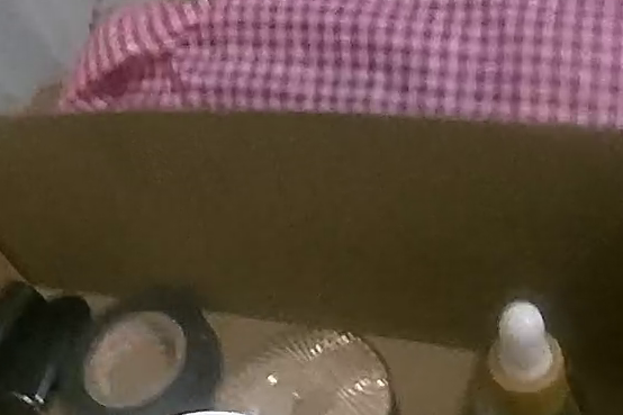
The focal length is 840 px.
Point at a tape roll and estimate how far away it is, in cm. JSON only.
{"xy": [147, 362], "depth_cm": 32.5}
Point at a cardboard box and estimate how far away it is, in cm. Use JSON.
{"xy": [397, 231], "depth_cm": 24.6}
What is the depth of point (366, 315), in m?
0.29
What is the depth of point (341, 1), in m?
0.39
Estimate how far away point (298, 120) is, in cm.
22.8
